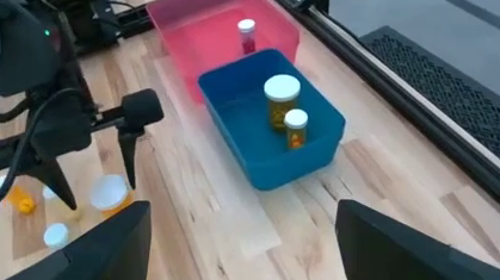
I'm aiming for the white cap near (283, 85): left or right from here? Should be right.
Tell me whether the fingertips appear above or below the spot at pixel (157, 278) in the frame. The fingertips appear above the spot at pixel (157, 278) in the frame.
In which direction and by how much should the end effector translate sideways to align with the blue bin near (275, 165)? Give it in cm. Around 7.3 cm to the right.
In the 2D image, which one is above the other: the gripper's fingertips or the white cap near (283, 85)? In the 2D image, the white cap near (283, 85) is above the gripper's fingertips.
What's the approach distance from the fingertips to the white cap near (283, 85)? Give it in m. 0.401 m.
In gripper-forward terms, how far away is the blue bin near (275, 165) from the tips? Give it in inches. 12.3 in ahead.
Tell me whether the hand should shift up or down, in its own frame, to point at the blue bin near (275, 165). You'd move down.
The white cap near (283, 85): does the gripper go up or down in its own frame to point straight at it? It's down in the gripper's frame.
